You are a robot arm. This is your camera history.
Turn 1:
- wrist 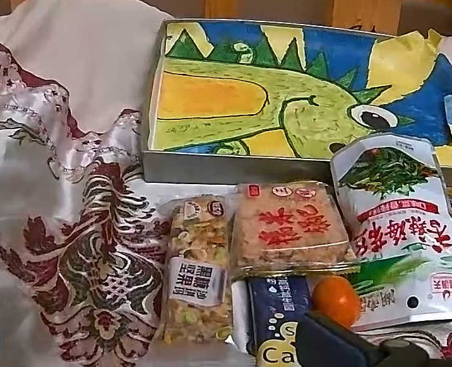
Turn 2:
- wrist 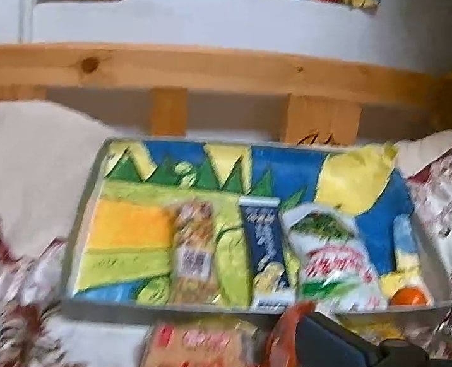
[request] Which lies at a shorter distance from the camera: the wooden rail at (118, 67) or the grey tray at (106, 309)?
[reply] grey tray
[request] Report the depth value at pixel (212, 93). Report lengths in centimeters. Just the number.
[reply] 63
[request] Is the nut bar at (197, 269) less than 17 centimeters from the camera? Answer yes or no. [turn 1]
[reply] No
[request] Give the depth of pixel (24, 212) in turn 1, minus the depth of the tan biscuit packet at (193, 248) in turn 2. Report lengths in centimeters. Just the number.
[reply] -12
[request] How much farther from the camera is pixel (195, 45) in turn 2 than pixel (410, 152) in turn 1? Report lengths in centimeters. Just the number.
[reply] 31
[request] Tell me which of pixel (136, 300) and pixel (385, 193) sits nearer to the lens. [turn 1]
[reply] pixel (136, 300)
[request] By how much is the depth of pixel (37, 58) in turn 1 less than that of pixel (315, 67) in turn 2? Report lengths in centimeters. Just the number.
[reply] 18
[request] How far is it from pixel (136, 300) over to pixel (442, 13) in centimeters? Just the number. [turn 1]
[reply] 68
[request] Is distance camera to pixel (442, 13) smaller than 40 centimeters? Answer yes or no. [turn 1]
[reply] No
